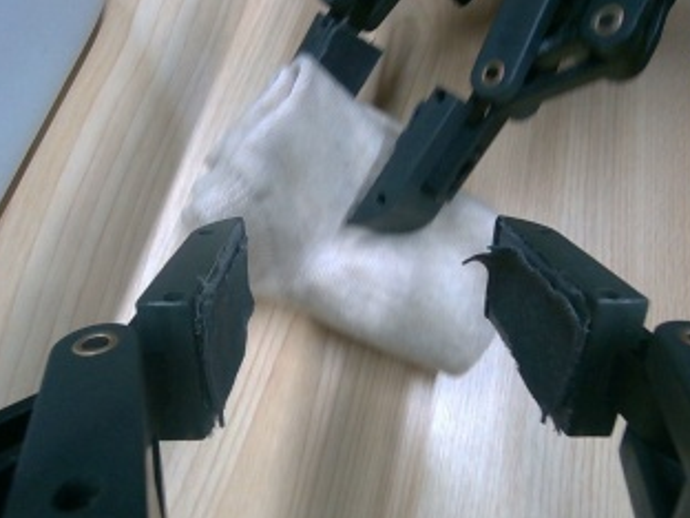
pixel of the cream sock: (x=354, y=233)
pixel (x=180, y=361) depth from viewpoint: 7.3cm
estimated 3D distance, pixel (x=403, y=417) to pixel (x=427, y=434): 0.8cm
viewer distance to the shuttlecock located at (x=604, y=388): shuttlecock not visible
